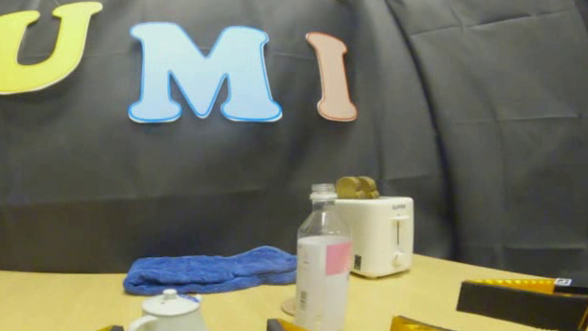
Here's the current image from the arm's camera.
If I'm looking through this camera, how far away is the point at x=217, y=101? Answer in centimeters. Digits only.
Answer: 69.3
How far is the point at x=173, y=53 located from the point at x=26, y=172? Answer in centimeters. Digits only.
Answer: 47.9
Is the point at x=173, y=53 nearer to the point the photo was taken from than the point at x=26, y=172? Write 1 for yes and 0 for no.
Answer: 0
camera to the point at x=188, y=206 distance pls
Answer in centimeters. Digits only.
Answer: 62.3
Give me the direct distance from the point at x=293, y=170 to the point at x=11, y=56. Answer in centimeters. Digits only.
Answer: 79.6
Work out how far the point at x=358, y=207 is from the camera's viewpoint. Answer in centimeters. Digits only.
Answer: 59.5
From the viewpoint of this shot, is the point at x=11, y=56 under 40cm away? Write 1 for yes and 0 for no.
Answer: 0
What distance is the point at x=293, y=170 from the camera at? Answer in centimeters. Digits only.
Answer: 73.8
